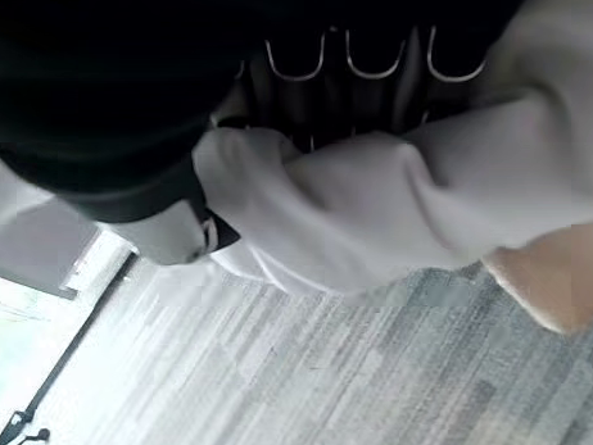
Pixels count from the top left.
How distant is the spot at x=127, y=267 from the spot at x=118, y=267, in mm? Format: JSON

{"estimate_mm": 31}

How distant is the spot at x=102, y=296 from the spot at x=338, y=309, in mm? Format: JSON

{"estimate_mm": 1104}

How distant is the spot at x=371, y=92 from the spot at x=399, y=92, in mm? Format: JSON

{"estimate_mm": 9}

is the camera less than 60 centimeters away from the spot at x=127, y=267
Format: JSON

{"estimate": false}

